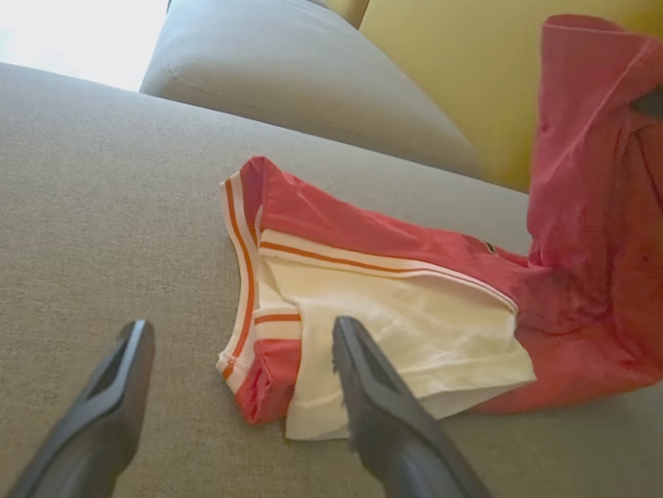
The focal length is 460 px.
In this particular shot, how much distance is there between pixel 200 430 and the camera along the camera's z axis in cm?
18.6

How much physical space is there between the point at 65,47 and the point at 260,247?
5.462 ft

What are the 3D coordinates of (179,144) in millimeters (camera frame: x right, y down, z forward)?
(-122, -85, 366)

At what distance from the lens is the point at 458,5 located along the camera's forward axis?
1.138m

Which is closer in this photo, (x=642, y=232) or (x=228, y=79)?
(x=642, y=232)

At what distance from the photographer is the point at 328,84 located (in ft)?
2.553

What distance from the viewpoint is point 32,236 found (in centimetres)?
22.2

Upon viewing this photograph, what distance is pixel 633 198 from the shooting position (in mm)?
272

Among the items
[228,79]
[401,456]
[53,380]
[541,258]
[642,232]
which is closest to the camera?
[401,456]

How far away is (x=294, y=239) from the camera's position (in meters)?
0.268

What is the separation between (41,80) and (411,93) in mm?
735

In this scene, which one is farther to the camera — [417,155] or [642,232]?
[417,155]

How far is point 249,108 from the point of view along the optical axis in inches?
26.38

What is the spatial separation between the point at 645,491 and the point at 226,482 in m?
0.239

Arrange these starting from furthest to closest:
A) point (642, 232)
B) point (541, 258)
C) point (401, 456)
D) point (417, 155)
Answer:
point (417, 155)
point (541, 258)
point (642, 232)
point (401, 456)

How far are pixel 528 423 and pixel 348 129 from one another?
544mm

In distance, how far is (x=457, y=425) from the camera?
0.247 meters

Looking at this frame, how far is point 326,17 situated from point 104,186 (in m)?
1.275

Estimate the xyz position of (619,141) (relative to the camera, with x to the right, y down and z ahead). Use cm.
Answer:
(14.1, -5.2, 26.2)

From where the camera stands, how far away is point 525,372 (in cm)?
25.0

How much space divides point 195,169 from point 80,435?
29.6cm

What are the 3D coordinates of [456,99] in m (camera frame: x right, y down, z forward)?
(0.249, -0.303, 1.041)

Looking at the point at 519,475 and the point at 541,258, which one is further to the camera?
the point at 541,258
